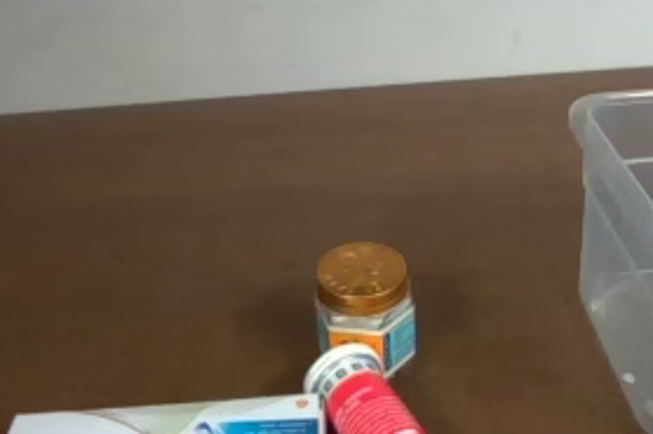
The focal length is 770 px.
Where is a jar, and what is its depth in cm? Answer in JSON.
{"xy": [365, 306], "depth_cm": 31.7}
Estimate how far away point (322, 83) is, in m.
0.626
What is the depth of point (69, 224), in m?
0.473
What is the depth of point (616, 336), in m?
0.329
